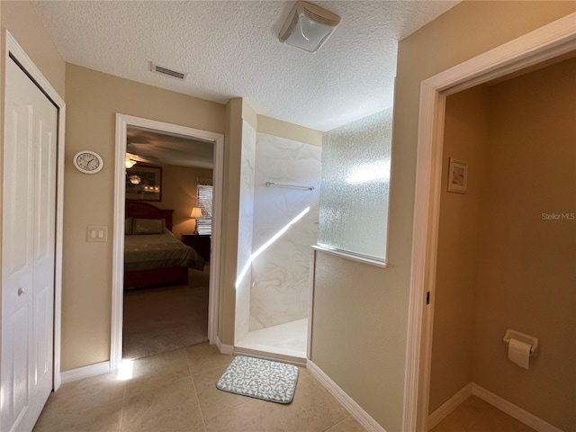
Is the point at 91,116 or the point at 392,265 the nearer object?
the point at 392,265

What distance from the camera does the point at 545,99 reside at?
1.59m

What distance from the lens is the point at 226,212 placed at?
89.4 inches

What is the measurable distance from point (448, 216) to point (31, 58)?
2.57 m

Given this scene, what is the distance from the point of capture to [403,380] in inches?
53.6

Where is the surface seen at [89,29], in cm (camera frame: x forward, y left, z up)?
(143, 117, 110)

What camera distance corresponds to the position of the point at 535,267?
5.28 ft

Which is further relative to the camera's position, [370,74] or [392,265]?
[370,74]

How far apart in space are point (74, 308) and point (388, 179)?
252 centimetres

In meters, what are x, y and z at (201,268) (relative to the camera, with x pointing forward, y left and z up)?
(4.11, 1.47, -0.89)

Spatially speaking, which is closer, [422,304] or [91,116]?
[422,304]

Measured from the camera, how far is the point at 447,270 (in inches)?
64.7

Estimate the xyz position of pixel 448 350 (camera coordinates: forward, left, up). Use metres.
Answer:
(1.72, -1.14, -0.95)

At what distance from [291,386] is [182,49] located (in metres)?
2.53

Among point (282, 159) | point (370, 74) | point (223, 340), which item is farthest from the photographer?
point (282, 159)

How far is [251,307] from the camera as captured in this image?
105 inches

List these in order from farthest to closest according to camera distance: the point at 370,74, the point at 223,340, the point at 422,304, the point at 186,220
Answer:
the point at 186,220 > the point at 223,340 > the point at 370,74 > the point at 422,304

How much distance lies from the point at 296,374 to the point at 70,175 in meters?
2.35

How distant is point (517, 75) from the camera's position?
165 centimetres

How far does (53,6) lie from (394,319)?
2.52 m

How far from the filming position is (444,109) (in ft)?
4.19

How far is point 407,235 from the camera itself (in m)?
1.34

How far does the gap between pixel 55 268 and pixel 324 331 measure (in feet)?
6.63
